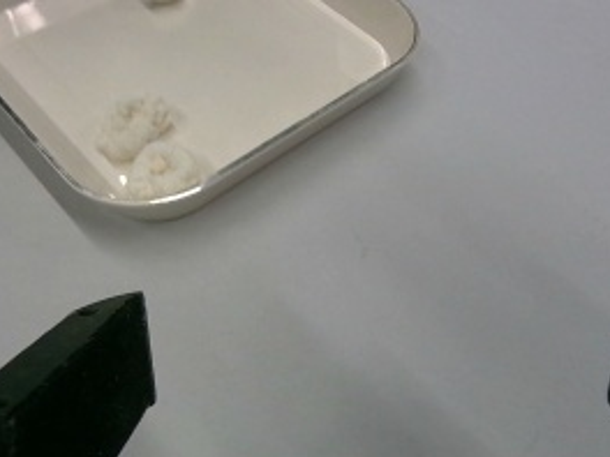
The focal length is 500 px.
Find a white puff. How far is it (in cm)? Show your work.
Location: (139, 116)
Edge pixels: (99, 150), (162, 99)
Size in pixels = √((162 − 99)² + (150 − 99)²) = 81 px
Actual size ≈ 2.8 cm
Distance = focal length × actual size ÷ size in pixels = 500 × 2.8 ÷ 81 = 17.3 cm
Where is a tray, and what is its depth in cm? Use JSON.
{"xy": [250, 68], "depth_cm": 20.5}
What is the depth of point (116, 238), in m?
0.165
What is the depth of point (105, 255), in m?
0.161
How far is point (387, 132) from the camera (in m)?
0.198
